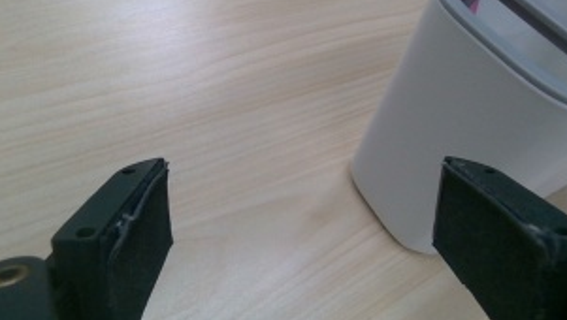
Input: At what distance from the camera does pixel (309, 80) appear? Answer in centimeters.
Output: That's 27.0 cm.
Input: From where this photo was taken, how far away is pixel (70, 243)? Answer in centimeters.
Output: Close to 6.5 cm.
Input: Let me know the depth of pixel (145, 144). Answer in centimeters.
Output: Roughly 21.7 cm.
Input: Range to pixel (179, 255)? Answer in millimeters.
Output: 185 mm from the camera.
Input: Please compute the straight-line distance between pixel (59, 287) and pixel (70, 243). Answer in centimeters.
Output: 0.8 cm
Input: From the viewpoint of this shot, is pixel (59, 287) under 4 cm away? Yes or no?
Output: no
